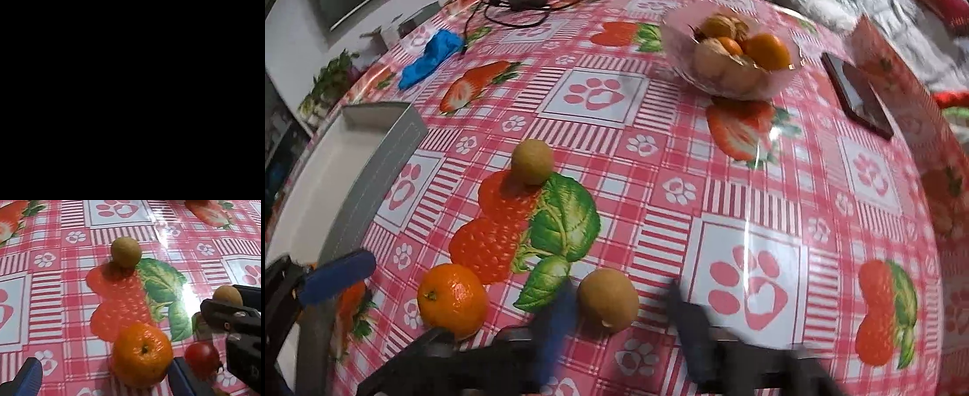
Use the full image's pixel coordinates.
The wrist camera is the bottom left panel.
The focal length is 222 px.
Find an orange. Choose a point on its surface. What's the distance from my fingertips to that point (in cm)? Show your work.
Where the fingertips would meet: at (104, 361), depth ≈ 13.1 cm
Orange: at (142, 356), depth ≈ 11.6 cm
Ahead = object depth - fingertip depth = 11.6 - 13.1 = -1.5 cm
Right of the fingertips ≈ 2.1 cm
Down from the fingertips ≈ -0.7 cm
Total distance = √(ahead² + right² + down²) = √((-1.5)² + 2.1² + (-0.7)²) = 2.7 cm
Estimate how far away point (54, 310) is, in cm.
16.4
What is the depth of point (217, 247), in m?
0.203
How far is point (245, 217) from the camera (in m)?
0.238
